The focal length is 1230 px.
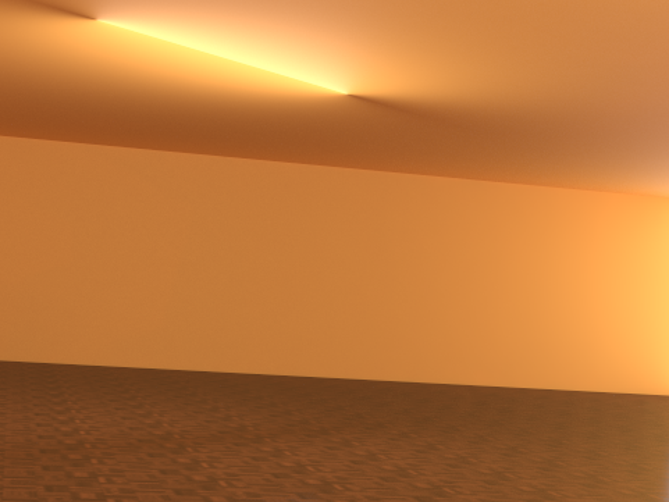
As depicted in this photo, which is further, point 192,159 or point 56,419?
point 192,159

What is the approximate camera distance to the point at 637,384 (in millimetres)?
10712

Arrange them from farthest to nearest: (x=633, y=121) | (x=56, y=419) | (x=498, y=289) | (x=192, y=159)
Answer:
(x=498, y=289) > (x=192, y=159) > (x=633, y=121) > (x=56, y=419)

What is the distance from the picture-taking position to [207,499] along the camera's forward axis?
399 cm

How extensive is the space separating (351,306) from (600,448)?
4008 mm

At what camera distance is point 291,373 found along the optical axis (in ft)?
32.6

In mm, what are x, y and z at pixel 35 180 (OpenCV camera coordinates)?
(-2305, -547, 9450)

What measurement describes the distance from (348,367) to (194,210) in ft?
5.88

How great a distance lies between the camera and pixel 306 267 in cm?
999

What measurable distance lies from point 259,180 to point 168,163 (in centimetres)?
74

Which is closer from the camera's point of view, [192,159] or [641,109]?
[641,109]

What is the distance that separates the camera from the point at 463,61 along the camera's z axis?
5.26 meters

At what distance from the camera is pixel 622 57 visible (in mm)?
4961

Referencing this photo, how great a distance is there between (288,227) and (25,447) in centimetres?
523

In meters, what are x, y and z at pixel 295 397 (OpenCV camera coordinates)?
(-0.25, 0.95, 8.02)

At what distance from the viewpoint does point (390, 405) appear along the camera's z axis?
7.90 meters

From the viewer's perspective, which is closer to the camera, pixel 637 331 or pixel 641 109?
pixel 641 109

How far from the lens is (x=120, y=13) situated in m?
4.73

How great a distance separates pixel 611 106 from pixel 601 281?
15.3ft

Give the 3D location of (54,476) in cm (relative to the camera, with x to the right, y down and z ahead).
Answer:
(-96, 77, 423)

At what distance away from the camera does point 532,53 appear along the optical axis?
499 centimetres

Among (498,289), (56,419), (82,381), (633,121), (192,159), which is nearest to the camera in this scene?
(56,419)

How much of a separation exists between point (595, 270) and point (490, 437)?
4499mm
